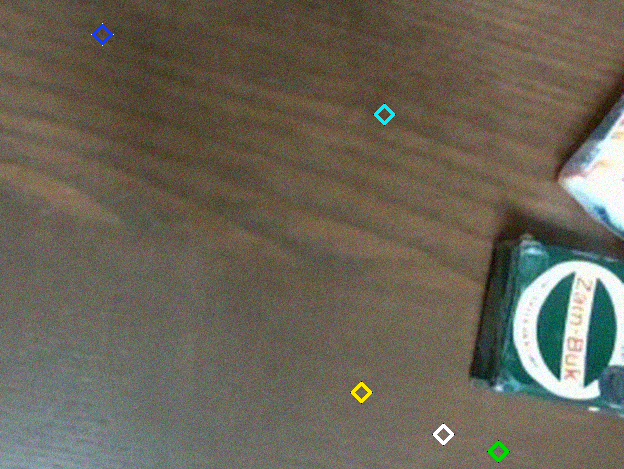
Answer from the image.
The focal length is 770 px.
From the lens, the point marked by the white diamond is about 32.8 cm away.
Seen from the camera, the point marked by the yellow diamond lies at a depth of 32.3 cm.
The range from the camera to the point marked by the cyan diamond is 33.9 cm.
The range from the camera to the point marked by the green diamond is 33.3 cm.
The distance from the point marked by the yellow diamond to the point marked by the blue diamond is 18.5 cm.
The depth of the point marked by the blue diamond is 31.6 cm.
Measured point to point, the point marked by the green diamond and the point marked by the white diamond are 2.6 cm apart.
